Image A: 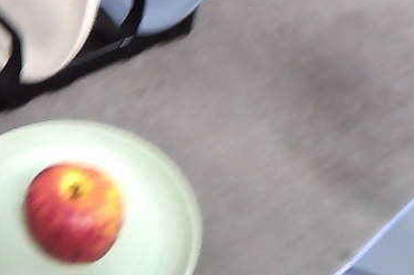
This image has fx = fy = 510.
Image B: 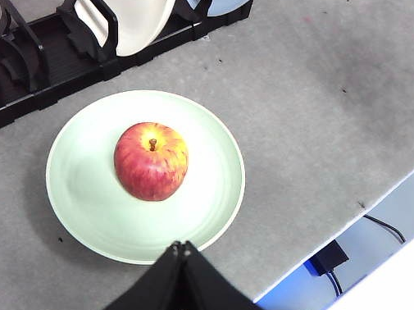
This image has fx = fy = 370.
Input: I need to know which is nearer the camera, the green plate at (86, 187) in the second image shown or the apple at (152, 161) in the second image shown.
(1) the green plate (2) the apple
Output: (2)
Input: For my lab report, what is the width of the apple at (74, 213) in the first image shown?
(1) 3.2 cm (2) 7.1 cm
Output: (2)
